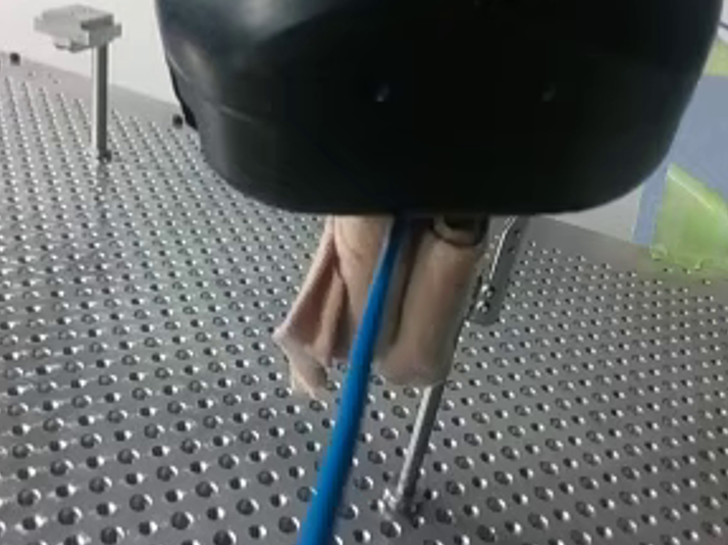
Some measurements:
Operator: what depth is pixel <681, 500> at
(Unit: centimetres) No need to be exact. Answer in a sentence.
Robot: That's 39 centimetres.
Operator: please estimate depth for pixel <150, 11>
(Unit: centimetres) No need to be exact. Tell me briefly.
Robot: 120 centimetres from the camera.
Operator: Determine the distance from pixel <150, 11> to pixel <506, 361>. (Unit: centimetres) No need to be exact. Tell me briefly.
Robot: 96 centimetres
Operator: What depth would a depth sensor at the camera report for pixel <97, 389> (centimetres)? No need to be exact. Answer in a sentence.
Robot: It's about 38 centimetres away.
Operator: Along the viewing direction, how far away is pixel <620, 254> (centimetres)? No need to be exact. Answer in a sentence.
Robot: I'd estimate 64 centimetres.
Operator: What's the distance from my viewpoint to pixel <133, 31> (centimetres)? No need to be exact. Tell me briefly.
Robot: About 122 centimetres.
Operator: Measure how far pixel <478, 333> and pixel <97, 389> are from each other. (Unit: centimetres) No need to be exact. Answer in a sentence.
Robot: It's about 24 centimetres.
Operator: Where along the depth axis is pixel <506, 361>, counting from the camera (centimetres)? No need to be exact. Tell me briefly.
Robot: Looks like 47 centimetres.
